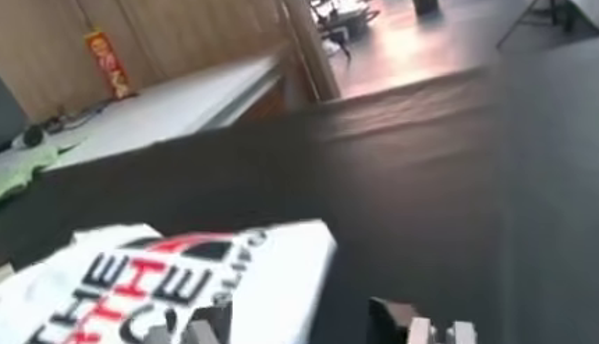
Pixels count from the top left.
* **measured depth of pixel (74, 205):** 62cm.
* **Euclidean distance pixel (485, 84) to pixel (432, 220):** 22cm.
* **real distance pixel (64, 236) to pixel (435, 173):** 43cm.
* **measured depth of pixel (81, 70):** 167cm.
* **distance from camera to pixel (432, 220):** 30cm.
* **closer to camera (pixel (435, 173) vs pixel (380, 14)):** Pixel (435, 173).
* **farther item, pixel (64, 236) vs pixel (485, 84):** Pixel (64, 236).
* **3D dist pixel (74, 205) to pixel (380, 14):** 558cm.
